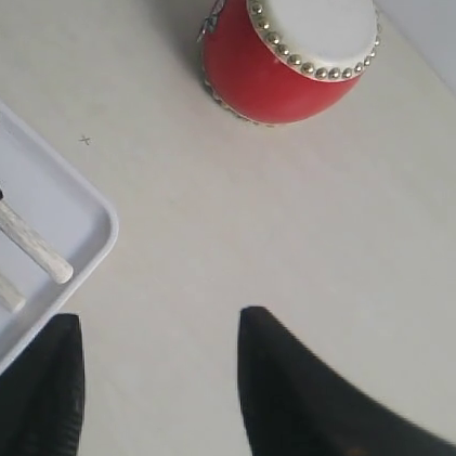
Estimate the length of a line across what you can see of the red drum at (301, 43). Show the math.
Physical span ≈ 14.3 cm
Edge pixels: (202, 43), (378, 43)
Apparent span = 378 - 202 = 176 px
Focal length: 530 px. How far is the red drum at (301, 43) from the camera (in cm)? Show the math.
Depth = focal length × physical span / apparent span = 530 × 14.3 / 176 = 43.1 cm
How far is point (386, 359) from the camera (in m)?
0.474
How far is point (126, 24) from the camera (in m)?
0.486
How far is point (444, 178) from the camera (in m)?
0.561
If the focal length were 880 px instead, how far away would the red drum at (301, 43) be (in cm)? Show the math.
Depth = focal length × physical span / apparent span = 880 × 14.3 / 176 = 71.5 cm
